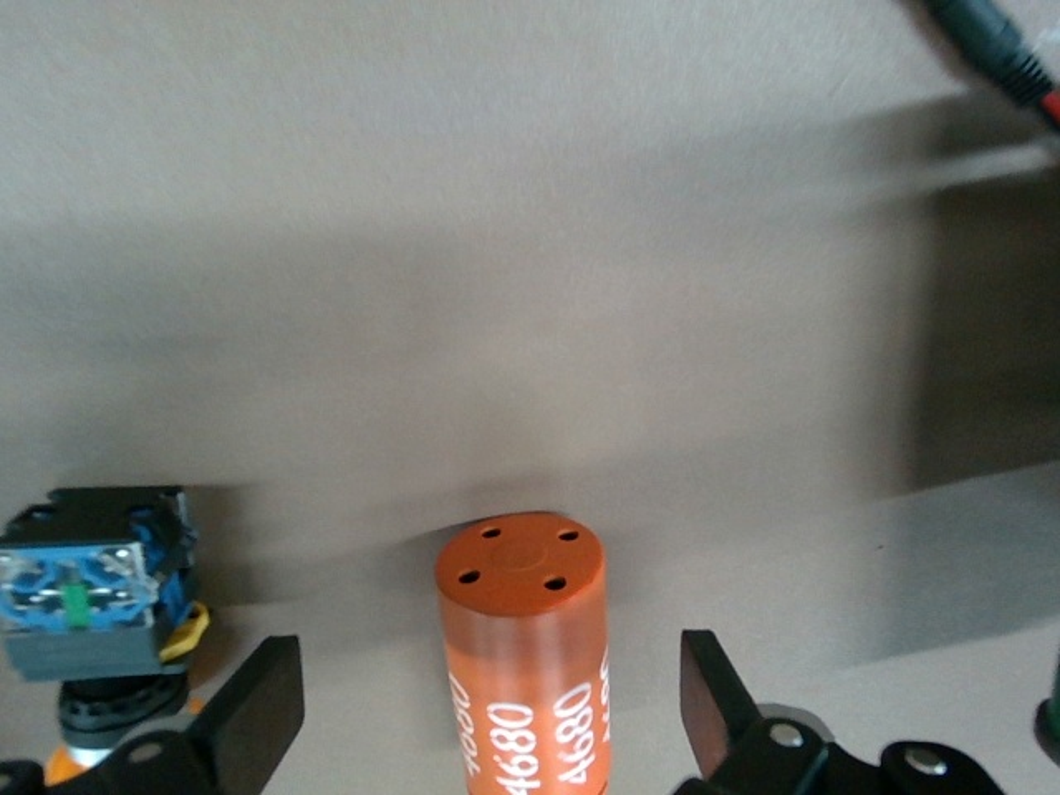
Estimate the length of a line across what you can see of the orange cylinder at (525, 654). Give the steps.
Actual span ≈ 4.2 cm
Edge pixels: (448, 657), (607, 652)
Span in pixels = √((607 - 448)² + (657 - 652)²) = 159 px
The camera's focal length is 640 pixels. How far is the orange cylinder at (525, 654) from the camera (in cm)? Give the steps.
Depth = focal length · actual span / span in pixels = 640 · 4.2 / 159 = 16.9 cm
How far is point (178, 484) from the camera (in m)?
0.171
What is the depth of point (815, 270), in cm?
17.4
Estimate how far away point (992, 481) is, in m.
0.210
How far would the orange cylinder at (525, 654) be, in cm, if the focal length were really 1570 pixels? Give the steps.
Depth = focal length · actual span / span in pixels = 1570 · 4.2 / 159 = 41.5 cm
